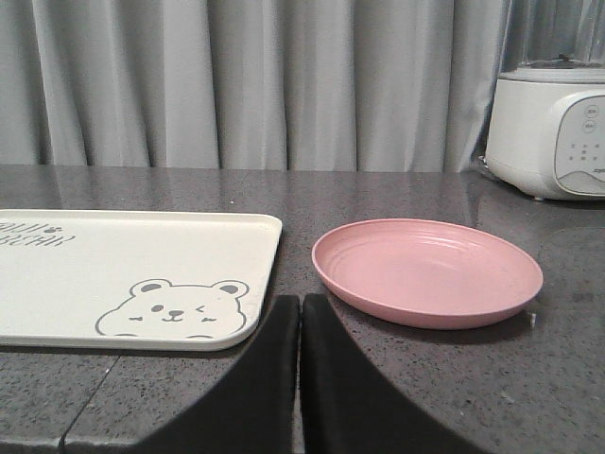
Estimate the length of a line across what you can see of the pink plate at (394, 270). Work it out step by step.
True size ~ 18.5 cm
Opposite edges: (315, 264), (542, 283)
Size in pixels = sqrt((542 - 315)**2 + (283 - 264)**2) = 228 px
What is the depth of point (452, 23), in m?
0.774
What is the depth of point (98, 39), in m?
0.818
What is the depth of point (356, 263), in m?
0.454
